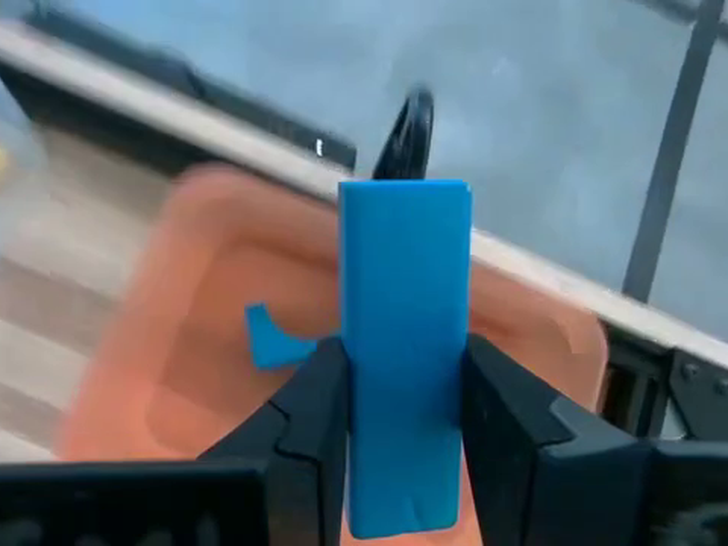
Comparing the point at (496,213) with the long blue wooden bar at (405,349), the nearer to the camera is the long blue wooden bar at (405,349).
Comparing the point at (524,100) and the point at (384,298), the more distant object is the point at (524,100).
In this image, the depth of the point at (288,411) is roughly 7.1 cm.
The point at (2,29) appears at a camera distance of 26.2 cm.
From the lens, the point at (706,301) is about 106.5 cm away.
